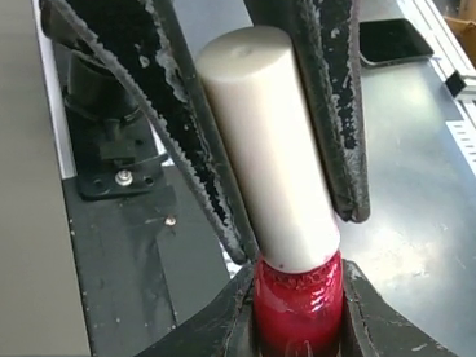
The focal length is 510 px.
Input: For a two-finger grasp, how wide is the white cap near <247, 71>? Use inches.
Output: 0.5
